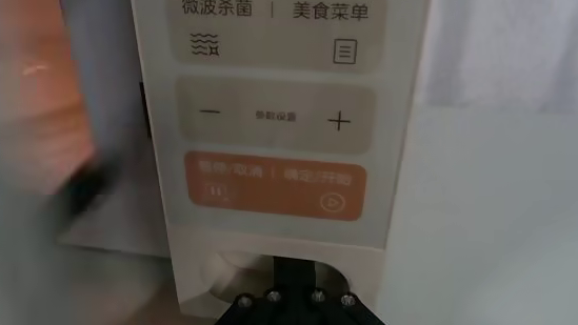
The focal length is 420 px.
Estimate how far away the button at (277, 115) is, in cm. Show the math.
Real size ≈ 5.8 cm
Opposite edges: (178, 109), (373, 121)
Apparent size = √((373 - 178)² + (121 - 109)²) = 195 px
Distance from the camera = focal length · real size / apparent size = 420 · 5.8 / 195 = 12.5 cm
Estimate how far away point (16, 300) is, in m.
0.196
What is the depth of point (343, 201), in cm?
13.4
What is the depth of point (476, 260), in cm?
22.2
